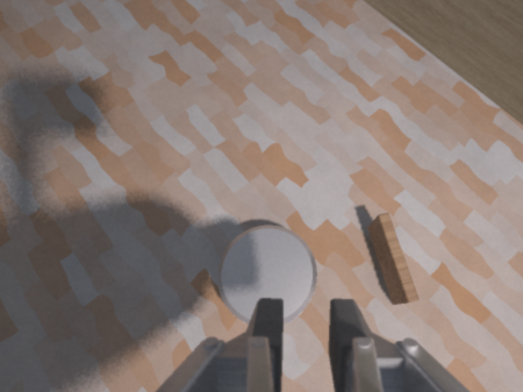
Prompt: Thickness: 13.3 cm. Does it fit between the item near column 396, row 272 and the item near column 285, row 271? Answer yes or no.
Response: No

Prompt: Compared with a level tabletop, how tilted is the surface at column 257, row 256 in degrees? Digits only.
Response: 0

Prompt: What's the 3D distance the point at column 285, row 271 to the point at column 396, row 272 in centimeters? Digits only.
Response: 9.3

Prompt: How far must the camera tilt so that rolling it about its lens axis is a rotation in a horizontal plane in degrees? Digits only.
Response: 19

